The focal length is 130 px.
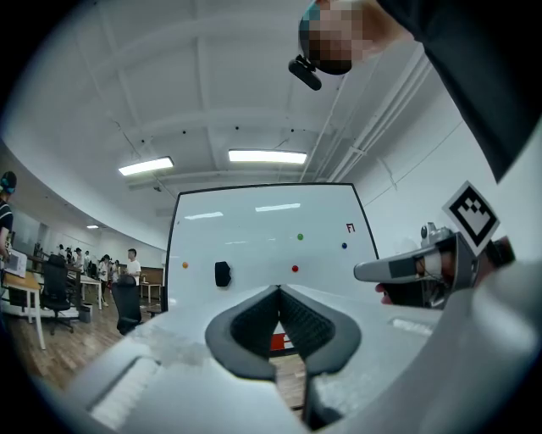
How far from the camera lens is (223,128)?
1.915m

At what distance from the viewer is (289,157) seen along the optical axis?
6.109 feet

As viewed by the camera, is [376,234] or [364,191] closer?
[376,234]

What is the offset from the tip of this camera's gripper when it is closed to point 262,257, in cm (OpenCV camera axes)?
(-6.0, 13.1, 48.7)

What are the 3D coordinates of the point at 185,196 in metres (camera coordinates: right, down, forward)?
(-0.548, -0.143, 0.710)

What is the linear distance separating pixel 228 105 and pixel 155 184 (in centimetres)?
250.9

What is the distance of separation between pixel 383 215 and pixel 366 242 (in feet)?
5.853

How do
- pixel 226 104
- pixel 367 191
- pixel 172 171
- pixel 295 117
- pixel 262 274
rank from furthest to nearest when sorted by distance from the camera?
pixel 172 171
pixel 367 191
pixel 295 117
pixel 226 104
pixel 262 274

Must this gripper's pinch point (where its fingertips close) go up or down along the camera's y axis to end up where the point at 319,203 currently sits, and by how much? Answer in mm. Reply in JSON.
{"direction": "up", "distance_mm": 148}

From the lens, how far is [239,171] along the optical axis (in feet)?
9.219

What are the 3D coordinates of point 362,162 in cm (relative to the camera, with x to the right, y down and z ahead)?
(180.1, -114.5, 215.5)

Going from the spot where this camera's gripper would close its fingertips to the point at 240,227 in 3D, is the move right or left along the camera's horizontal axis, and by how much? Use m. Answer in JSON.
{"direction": "left", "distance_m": 0.174}

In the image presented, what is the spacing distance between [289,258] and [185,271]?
523 millimetres

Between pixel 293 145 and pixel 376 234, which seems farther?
pixel 293 145

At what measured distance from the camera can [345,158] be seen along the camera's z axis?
5.950ft

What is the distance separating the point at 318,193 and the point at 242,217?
0.475 m

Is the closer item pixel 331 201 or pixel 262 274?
pixel 262 274

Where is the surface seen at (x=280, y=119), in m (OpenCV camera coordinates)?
(0.134, -1.707, 1.857)

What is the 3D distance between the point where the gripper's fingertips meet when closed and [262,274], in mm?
502

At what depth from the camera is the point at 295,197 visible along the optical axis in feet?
2.428

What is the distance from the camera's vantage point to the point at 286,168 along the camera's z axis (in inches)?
111.52

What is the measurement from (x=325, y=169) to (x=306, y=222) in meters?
2.589

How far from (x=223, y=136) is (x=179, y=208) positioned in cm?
207.5

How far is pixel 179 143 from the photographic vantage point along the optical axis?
1986mm

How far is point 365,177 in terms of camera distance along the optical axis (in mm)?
2136

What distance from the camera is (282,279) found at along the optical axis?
0.561 m

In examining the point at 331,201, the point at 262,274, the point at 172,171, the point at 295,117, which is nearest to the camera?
the point at 262,274
